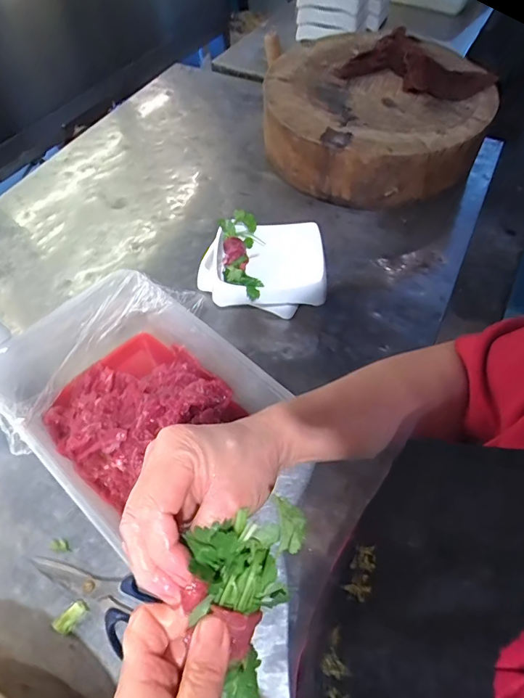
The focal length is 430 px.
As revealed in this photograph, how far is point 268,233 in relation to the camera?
24.05 inches

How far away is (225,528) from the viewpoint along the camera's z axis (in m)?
0.243

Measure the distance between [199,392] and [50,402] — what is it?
15.9 cm

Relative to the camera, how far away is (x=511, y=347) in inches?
11.65

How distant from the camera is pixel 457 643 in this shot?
0.172 meters

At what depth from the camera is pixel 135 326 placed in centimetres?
59.3

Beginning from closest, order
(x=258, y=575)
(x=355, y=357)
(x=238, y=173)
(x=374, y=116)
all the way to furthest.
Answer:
(x=258, y=575), (x=355, y=357), (x=374, y=116), (x=238, y=173)

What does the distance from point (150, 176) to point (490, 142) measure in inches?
25.20

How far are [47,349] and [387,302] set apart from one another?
1.503 feet

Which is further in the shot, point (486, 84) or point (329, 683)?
point (486, 84)

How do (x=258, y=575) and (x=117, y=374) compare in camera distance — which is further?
(x=117, y=374)

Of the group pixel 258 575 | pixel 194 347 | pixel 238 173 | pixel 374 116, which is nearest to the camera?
pixel 258 575

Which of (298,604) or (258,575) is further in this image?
(298,604)

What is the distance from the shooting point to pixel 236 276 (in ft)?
1.859

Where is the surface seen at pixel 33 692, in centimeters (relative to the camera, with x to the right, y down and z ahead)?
(-18.1, 27.3, 34.0)

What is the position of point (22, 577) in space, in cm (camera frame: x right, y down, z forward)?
(-24.7, 23.6, 44.1)

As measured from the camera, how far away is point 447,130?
2.117ft

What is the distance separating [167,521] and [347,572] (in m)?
0.136

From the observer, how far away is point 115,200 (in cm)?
75.5

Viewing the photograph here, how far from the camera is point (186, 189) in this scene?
2.507 feet

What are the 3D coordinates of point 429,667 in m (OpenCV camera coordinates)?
(0.068, 0.130, 0.175)

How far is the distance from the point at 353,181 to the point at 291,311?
244mm

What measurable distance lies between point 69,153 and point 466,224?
0.745 meters
